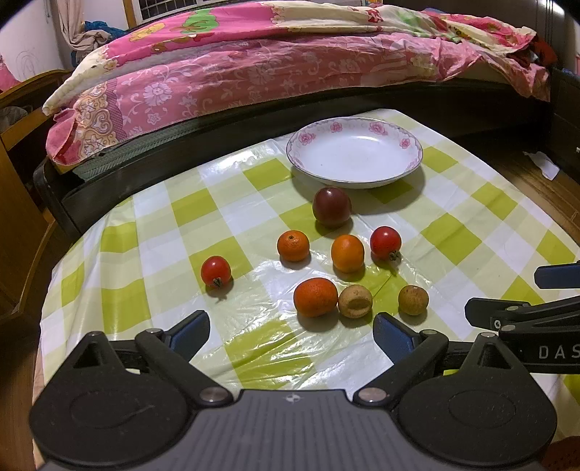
- Wider than 60 mm? I mean the dark plum. Answer yes or no.
- No.
- What's the distance to the bed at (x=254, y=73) from the camera position? In mm, please. Use a full sentence.
- The range from the camera to the bed is 354 mm.
- Which one is deeper in the image, the dark plum or the plate? Use a full sentence.
- Of the plate and the dark plum, the more remote from the camera is the plate.
- distance from camera to the brown longan? In mm, please. Use a full sentence.
- The distance between the lens and the brown longan is 206 mm.
